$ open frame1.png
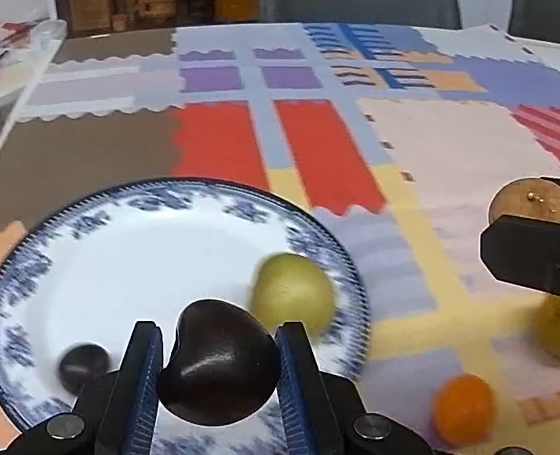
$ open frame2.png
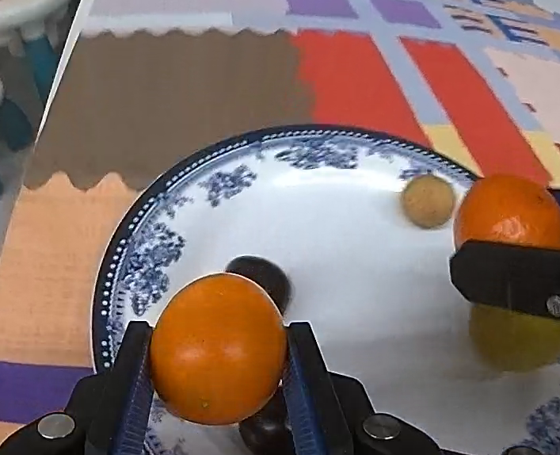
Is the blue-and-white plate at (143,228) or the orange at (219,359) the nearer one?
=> The orange.
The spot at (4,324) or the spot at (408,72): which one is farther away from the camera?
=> The spot at (408,72).
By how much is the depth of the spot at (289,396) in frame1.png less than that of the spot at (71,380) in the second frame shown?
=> 0.067 meters.
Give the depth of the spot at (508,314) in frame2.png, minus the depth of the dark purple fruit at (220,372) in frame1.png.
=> 0.063 meters.
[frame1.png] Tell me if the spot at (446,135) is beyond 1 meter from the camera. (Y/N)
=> N.
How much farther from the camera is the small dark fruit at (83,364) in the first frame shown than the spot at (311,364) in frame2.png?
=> 0.112 meters.
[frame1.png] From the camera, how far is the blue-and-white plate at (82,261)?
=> 0.289 meters.
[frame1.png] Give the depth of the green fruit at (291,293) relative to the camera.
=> 0.231 meters.
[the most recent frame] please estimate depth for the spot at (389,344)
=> 0.196 meters.
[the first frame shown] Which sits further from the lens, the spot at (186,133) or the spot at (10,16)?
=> The spot at (10,16).
